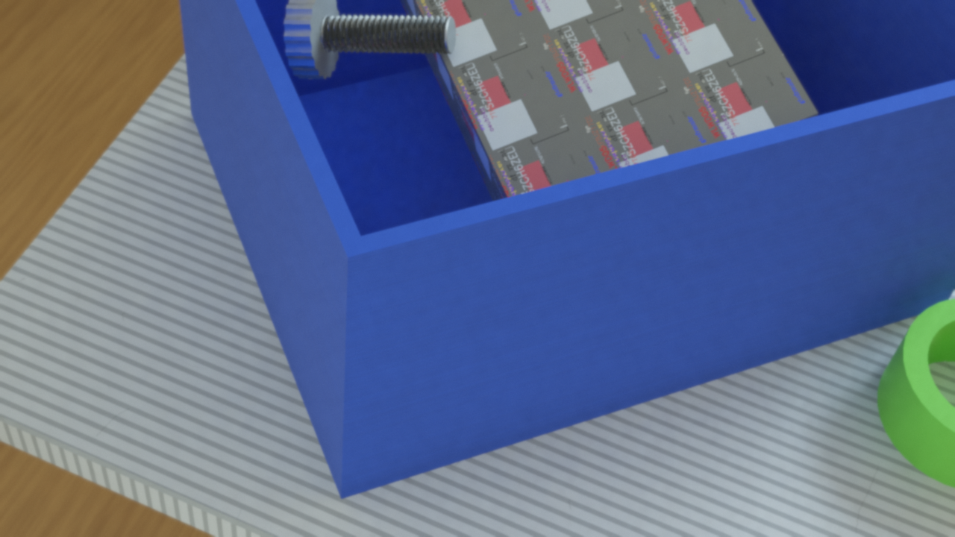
The real-world distance between the spot at pixel column 662, row 321 and the bolt at column 335, row 34 is approximately 23.0 cm.
The distance from the camera to the spot at pixel column 662, row 321 is 76.9 cm.
In this photo, of the spot at pixel column 254, row 232 and the spot at pixel column 771, row 22, the more distant one is the spot at pixel column 771, row 22.
The vector from the spot at pixel column 74, row 13 to the spot at pixel column 771, row 22 has a length of 124.2 cm.
The camera is separated from the bolt at column 335, row 34 by 74.7 cm.
